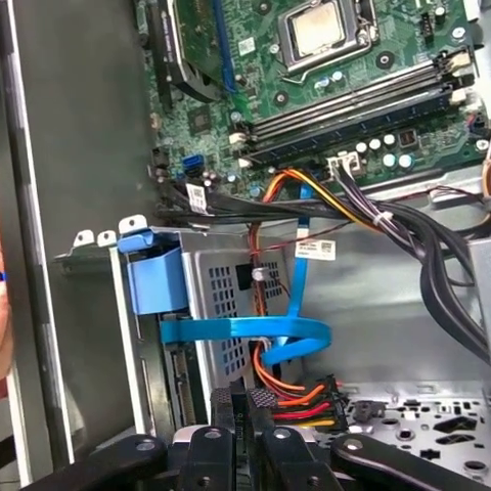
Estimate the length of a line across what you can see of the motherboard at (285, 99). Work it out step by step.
Actual span: about 25.3 cm
Opposite edges: (150, 99), (477, 99)
Apparent span = 477 - 150 = 327 px
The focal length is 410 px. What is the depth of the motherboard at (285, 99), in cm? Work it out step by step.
Depth = focal length * actual span / apparent span = 410 * 25.3 / 327 = 31.7 cm
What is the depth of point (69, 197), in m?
0.249
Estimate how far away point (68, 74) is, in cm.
27.2
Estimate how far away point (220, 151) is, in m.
0.334
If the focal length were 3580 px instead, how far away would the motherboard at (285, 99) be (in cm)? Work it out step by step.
Depth = focal length * actual span / apparent span = 3580 * 25.3 / 327 = 277.0 cm
